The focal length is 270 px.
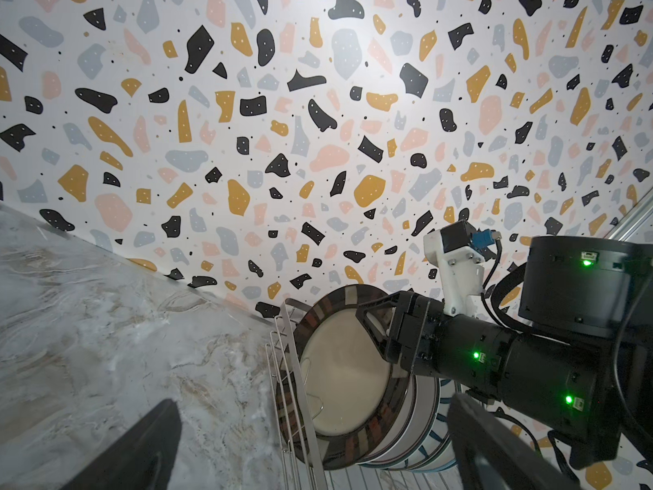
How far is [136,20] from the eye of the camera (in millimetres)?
370

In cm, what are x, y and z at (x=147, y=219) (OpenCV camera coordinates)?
(-31.7, -4.2, 47.0)

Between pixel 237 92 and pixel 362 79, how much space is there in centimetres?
20.8

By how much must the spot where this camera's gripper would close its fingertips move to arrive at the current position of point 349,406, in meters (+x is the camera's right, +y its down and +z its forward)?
(0.035, 0.153, 0.278)

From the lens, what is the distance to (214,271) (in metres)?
0.538

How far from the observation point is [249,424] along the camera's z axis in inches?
14.08

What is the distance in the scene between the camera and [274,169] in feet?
1.616

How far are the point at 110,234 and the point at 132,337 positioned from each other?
210 millimetres

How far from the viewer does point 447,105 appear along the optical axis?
0.528 metres

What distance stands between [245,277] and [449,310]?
1.345 feet

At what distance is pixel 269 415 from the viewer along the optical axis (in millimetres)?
389

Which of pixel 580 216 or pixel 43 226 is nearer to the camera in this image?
pixel 43 226

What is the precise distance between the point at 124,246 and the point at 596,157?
996mm

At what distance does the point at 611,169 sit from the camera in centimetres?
67.2

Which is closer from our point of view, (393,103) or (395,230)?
(393,103)

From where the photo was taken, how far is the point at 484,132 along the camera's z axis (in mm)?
566

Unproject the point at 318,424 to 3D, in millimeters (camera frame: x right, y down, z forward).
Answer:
(-13, 235, 374)

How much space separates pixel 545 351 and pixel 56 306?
1.663 ft

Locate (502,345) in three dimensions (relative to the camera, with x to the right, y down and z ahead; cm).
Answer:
(13.7, 7.4, 21.9)

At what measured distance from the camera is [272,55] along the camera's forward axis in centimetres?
42.6

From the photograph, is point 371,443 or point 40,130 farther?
point 40,130

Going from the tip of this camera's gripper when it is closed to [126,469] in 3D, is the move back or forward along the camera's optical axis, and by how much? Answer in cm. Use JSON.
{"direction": "back", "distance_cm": 3.0}

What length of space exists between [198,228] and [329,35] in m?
0.371

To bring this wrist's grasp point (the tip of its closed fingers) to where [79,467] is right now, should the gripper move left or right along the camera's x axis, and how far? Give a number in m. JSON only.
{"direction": "left", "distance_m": 0.210}

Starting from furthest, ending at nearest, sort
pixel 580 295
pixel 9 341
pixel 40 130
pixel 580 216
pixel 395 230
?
pixel 580 216 > pixel 395 230 > pixel 40 130 > pixel 9 341 > pixel 580 295

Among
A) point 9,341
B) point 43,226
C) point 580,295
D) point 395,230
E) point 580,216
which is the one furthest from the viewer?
point 580,216

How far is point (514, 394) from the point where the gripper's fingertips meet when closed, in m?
0.184
